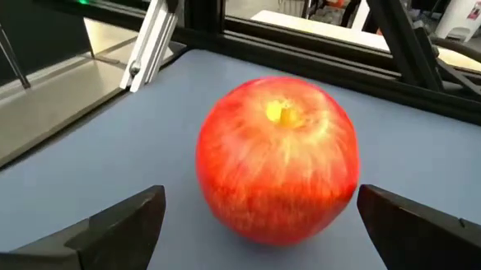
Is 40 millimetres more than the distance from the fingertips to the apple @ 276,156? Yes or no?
yes
